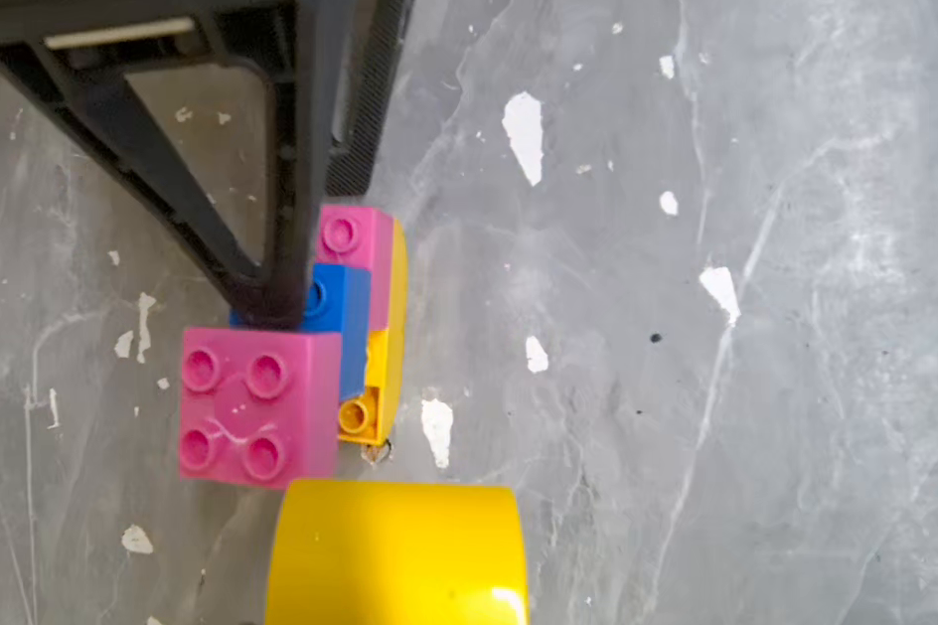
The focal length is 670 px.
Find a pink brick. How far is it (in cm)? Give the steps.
Position in the image: (256, 379)
Edges: (181, 404), (337, 411)
Apparent span = sqrt((337 - 181)**2 + (411 - 404)**2) = 156 px
Actual span ~ 3.8 cm
Distance from the camera = focal length * actual span / apparent span = 670 * 3.8 / 156 = 16.3 cm
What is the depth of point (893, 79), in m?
0.179
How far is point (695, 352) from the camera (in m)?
0.190
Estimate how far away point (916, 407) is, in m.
0.175
